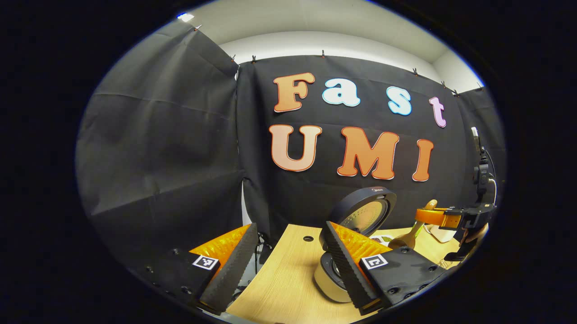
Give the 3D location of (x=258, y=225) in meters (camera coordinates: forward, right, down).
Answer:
(1.060, -0.251, 0.565)

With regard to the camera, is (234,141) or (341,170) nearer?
(341,170)

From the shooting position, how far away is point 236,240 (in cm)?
10.5

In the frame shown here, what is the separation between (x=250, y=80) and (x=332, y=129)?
750 mm

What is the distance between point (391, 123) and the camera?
0.69 metres

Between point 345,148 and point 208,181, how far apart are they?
782mm

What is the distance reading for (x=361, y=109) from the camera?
73.1 cm

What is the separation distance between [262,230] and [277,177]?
557 millimetres

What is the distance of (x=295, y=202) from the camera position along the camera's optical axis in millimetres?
920

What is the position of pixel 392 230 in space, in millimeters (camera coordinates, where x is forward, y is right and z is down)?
(662, 662, 480)

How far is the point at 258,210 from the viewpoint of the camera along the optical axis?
3.421 feet

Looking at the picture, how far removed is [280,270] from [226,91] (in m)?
1.18

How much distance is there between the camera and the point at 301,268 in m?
0.43

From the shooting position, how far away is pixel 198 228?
55.5 cm

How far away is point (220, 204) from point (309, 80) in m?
1.05

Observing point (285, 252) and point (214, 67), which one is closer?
point (285, 252)

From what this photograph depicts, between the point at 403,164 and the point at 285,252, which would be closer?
the point at 285,252

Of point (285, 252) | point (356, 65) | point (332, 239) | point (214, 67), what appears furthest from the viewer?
point (356, 65)

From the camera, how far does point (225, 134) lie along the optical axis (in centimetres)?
84.1

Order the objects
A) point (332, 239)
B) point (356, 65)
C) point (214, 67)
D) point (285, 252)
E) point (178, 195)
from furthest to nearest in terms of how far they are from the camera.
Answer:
1. point (356, 65)
2. point (214, 67)
3. point (285, 252)
4. point (178, 195)
5. point (332, 239)

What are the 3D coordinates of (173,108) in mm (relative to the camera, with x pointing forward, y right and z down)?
(425, -502, -278)

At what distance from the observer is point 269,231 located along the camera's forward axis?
108.5 centimetres

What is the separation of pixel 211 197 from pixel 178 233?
1.017 feet
